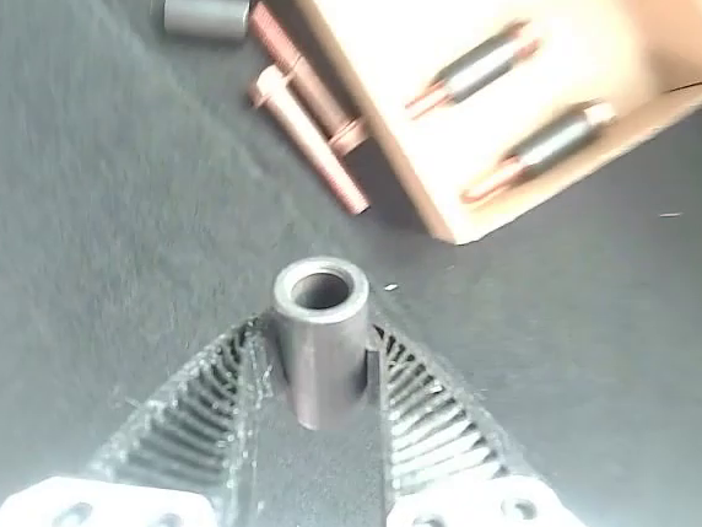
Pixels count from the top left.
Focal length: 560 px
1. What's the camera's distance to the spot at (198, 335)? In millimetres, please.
271 mm
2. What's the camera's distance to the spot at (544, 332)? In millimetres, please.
297 mm
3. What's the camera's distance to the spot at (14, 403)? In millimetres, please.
260 mm
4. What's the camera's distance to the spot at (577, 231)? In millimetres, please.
297 mm
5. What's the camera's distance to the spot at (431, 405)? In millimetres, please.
100 mm
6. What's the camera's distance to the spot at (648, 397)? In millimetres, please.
309 mm
